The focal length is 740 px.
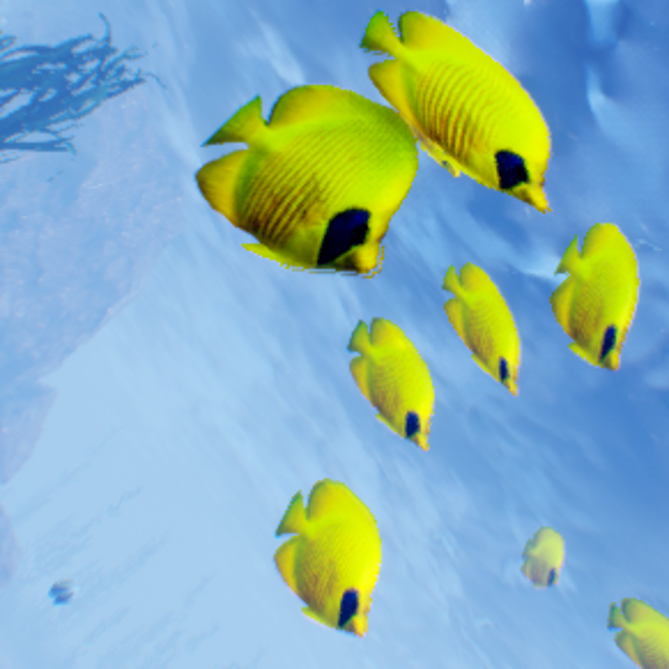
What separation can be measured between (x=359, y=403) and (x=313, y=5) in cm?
1405

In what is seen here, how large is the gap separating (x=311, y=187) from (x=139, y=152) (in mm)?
26203

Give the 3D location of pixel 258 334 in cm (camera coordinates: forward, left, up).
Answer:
(2991, 279, 25)

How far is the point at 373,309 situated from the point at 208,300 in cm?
1423

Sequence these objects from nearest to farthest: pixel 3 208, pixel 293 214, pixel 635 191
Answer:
pixel 293 214 < pixel 635 191 < pixel 3 208

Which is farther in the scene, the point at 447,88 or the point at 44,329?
the point at 44,329

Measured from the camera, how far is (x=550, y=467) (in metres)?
17.5

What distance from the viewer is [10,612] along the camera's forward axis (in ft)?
138

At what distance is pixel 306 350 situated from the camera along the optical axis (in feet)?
86.8

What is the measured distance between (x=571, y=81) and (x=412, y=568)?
24.0 meters

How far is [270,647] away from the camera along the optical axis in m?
87.6

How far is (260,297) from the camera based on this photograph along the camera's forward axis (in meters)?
27.3

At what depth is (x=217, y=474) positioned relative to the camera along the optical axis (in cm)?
5537

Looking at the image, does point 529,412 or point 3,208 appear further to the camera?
point 3,208

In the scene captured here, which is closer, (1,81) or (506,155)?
(506,155)

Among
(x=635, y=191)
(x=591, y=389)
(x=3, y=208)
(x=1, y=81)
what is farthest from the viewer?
(x=3, y=208)

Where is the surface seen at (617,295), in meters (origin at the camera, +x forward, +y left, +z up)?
(2.94, -1.18, 0.17)

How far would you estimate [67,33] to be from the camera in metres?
23.4

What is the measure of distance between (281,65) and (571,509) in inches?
492

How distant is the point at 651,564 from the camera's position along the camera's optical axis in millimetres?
16380

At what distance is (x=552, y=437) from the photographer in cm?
1665

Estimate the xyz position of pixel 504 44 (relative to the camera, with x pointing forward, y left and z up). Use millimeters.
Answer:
(10864, -2705, 4616)

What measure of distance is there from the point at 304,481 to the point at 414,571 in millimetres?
7988
